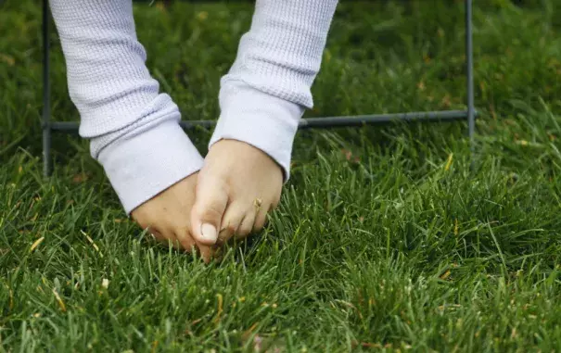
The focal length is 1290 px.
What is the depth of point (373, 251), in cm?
123.4
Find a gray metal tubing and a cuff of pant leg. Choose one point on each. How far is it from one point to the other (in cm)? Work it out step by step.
Gray metal tubing: at (317, 121), depth ≈ 145.4 cm
Cuff of pant leg: at (149, 163), depth ≈ 125.1 cm
Gap across the image ≈ 17.6 cm
Depth gap = 145.4 − 125.1 = 20.3 cm
Total distance = √(gap across the image² + depth gap²) = √(17.6² + 20.3²) = 26.9 cm
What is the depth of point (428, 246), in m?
1.244
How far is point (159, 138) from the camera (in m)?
1.261
